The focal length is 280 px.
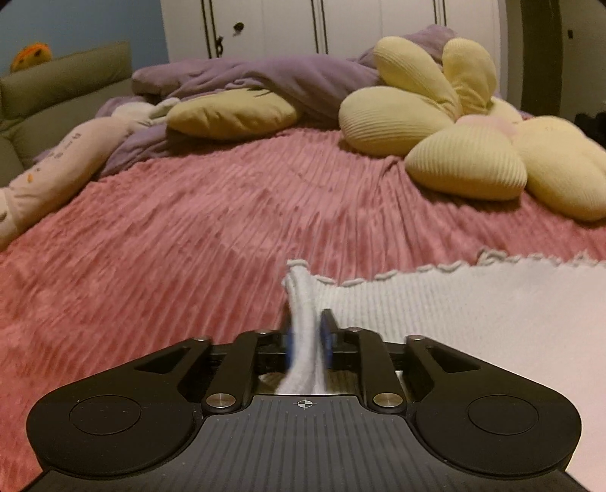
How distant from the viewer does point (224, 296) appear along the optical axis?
0.208m

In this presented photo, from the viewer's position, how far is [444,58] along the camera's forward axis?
1.364ft

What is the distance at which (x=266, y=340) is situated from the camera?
0.104m

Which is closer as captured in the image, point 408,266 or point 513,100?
point 408,266

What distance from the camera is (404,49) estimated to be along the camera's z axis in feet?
1.267

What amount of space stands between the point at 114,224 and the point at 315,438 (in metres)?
0.394

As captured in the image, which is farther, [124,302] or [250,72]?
[250,72]

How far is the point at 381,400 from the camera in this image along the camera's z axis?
0.060m

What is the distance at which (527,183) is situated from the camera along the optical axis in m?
0.262

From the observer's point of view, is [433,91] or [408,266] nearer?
[408,266]

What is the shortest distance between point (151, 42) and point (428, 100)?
7.301 feet

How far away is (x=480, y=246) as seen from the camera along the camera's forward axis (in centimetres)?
20.9

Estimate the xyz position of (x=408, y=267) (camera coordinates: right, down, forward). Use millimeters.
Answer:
(79, 13, 203)

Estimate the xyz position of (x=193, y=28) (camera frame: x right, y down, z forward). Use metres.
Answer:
(-0.845, -1.705, 1.555)

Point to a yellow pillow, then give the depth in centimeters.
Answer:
[231,114], 49.0 centimeters

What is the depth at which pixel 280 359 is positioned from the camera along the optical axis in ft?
0.324

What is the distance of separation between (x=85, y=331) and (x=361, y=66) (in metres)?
0.614

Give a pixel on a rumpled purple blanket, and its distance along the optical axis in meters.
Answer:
(288, 80), 0.514 meters

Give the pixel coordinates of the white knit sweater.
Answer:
(474,303)

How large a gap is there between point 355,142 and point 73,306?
0.417 meters

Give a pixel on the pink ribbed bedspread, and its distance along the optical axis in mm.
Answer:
(189, 235), 273 mm
